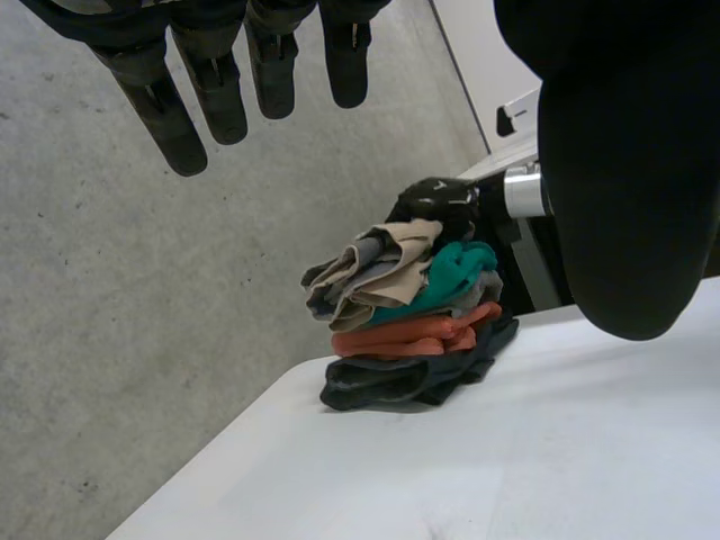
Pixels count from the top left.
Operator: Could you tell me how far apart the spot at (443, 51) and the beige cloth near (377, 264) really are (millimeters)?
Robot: 2297
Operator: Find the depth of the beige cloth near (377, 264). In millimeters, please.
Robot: 517
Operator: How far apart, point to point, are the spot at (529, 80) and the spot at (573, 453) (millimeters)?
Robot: 2360
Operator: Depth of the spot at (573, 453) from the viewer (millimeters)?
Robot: 376
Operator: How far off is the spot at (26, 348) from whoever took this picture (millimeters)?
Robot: 588
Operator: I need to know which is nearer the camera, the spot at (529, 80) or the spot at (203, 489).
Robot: spot at (203, 489)
